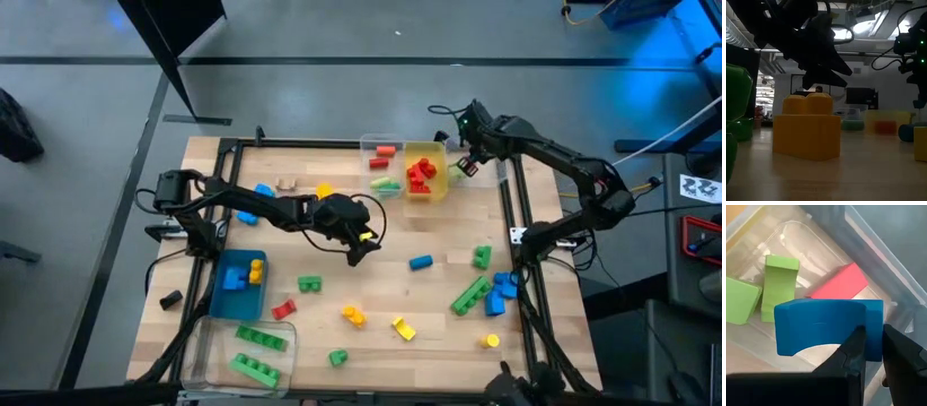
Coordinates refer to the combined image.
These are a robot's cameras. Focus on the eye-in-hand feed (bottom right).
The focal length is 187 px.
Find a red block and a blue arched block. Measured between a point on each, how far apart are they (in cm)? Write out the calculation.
Red block: at (840, 282), depth ≈ 19.2 cm
Blue arched block: at (820, 329), depth ≈ 12.1 cm
Offset in the image plane ≈ 3.9 cm
Depth offset = 19.2 - 12.1 = 7.1 cm
Straight-line distance = √(offset in the image plane² + depth offset²) = √(3.9² + 7.1²) = 8.1 cm
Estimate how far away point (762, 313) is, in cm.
16.8
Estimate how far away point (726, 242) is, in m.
0.13
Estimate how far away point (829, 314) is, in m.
0.12
